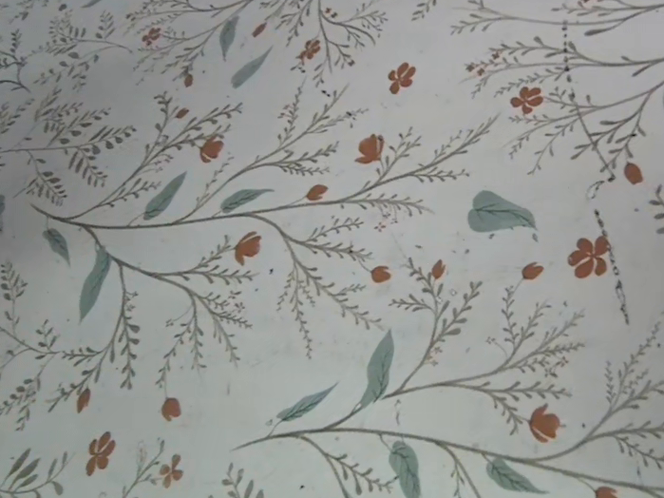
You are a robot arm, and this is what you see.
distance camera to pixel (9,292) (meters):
0.430
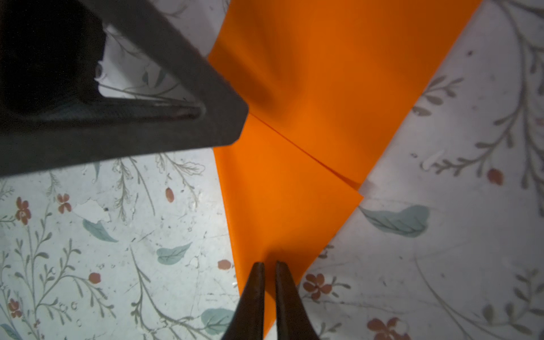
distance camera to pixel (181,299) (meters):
0.113
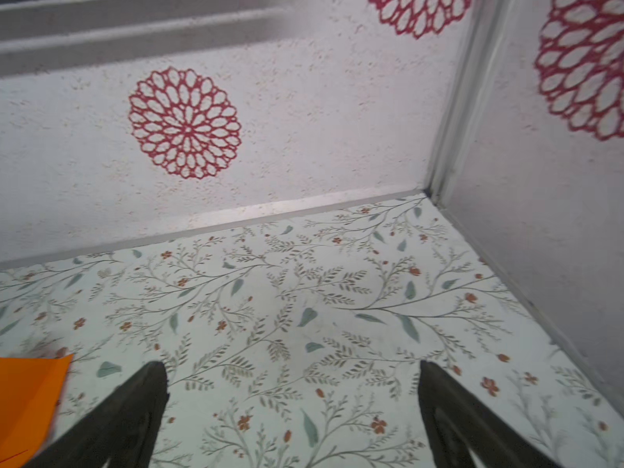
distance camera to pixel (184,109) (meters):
0.387
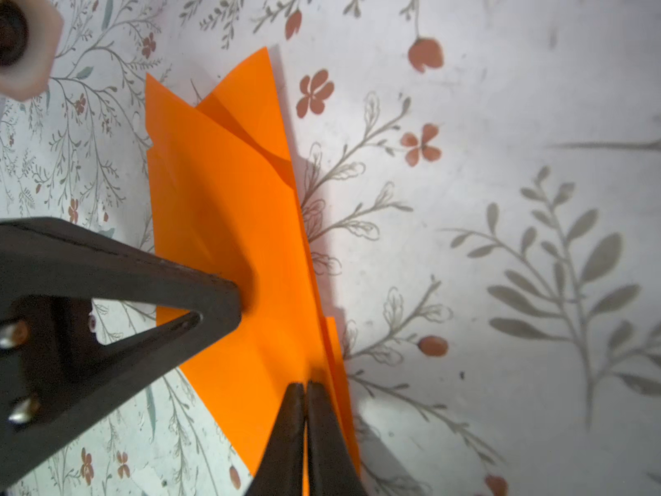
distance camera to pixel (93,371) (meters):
0.090
